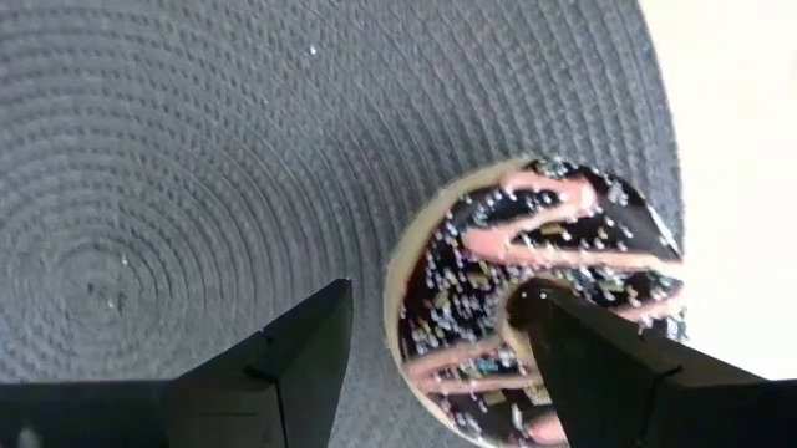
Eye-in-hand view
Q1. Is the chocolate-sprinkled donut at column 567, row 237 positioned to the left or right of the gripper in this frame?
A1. Looks like right.

